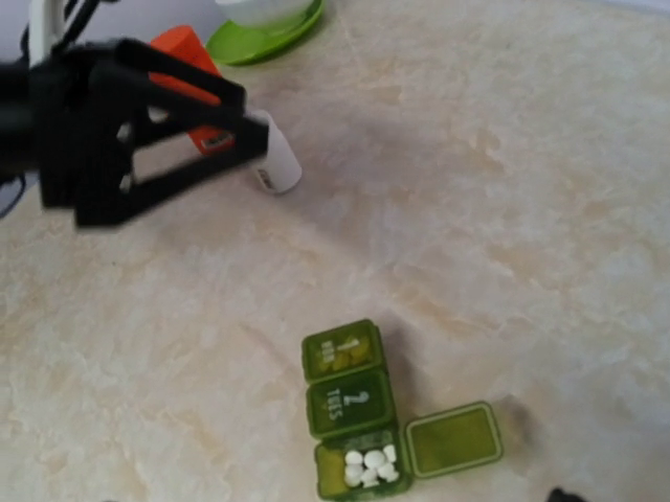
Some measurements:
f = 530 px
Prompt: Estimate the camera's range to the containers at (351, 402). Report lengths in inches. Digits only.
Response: 9.6

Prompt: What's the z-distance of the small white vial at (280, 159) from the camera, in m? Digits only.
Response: 0.382

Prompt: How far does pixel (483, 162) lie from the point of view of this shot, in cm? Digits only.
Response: 34.6

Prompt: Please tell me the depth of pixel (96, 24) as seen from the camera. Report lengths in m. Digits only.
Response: 0.602

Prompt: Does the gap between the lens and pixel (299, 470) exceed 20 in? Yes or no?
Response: No

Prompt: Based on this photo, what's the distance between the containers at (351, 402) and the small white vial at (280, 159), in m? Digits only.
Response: 0.199

